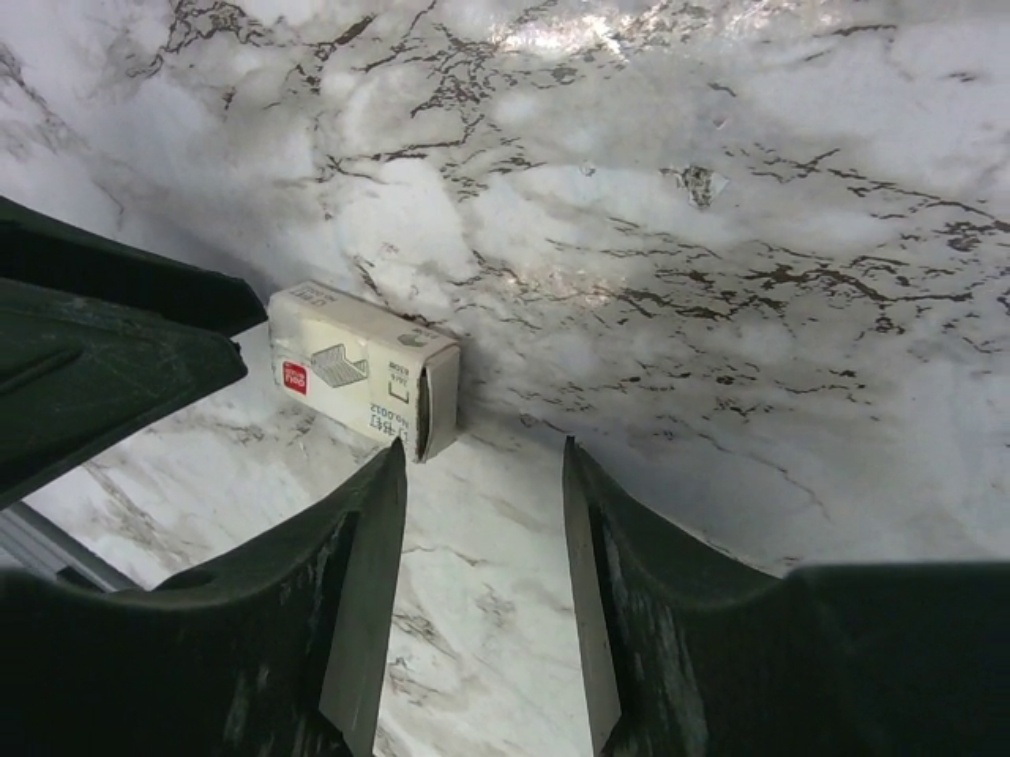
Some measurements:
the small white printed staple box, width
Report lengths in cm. 3.4 cm
